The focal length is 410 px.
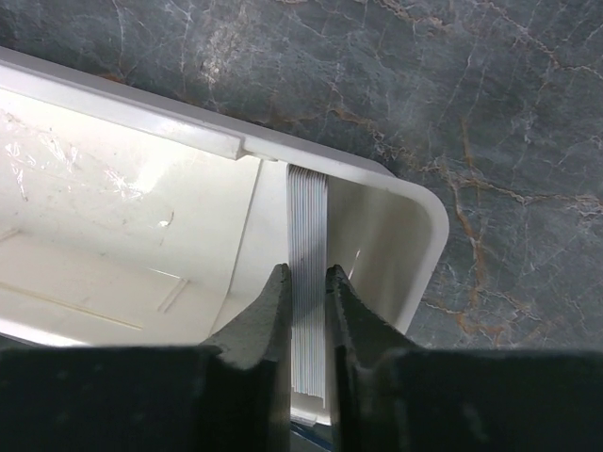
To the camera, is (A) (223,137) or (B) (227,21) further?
(B) (227,21)

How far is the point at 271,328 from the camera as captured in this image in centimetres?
8.9

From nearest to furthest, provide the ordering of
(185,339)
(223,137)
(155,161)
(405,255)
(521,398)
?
(521,398) → (223,137) → (405,255) → (185,339) → (155,161)

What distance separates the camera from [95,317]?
0.16 m

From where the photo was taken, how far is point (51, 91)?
12.3 cm

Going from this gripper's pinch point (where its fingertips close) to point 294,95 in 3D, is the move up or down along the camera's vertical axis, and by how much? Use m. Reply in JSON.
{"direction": "up", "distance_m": 0.073}

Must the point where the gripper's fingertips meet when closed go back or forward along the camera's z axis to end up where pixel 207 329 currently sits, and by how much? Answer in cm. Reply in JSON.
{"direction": "forward", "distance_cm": 2.4}

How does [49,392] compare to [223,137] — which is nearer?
[49,392]

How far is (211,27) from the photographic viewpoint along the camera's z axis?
0.554 ft

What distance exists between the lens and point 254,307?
103 millimetres

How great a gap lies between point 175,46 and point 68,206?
9.1 centimetres

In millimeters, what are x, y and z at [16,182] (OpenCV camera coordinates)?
(-134, -21, 195)

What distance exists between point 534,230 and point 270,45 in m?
0.14

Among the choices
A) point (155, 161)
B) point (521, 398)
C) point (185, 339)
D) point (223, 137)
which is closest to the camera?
point (521, 398)

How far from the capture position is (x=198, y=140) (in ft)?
0.40

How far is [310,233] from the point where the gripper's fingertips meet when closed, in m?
0.02

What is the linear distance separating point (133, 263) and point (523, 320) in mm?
196

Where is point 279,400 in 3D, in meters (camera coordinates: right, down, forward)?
(-0.004, 0.034, 0.078)

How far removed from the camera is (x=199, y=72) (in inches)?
6.90

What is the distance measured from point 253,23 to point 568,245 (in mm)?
172

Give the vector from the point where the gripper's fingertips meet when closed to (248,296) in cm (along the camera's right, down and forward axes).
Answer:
(-3.0, 1.7, 5.2)

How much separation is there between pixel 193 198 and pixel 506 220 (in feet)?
0.47

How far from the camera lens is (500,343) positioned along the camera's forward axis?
205 mm

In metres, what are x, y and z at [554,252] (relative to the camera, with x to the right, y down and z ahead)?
(0.119, 0.013, 0.187)

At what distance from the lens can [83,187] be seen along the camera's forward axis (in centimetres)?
19.3

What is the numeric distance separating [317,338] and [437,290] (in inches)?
3.23
